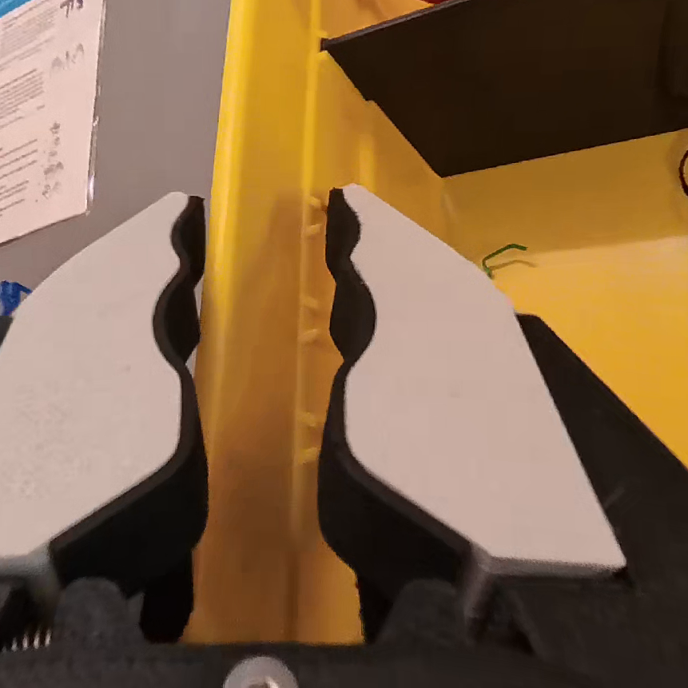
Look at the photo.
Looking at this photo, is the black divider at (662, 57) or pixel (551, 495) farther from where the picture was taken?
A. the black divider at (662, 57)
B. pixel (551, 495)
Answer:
A. the black divider at (662, 57)
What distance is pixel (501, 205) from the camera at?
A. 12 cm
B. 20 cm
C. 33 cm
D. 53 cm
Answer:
B. 20 cm
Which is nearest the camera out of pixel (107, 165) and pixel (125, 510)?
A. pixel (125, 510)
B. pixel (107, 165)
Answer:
A. pixel (125, 510)
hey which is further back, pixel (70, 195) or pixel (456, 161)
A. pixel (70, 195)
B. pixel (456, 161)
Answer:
A. pixel (70, 195)
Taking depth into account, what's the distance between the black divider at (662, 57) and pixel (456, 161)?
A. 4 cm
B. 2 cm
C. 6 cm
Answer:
C. 6 cm
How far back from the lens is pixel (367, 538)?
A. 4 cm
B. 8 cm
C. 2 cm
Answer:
B. 8 cm
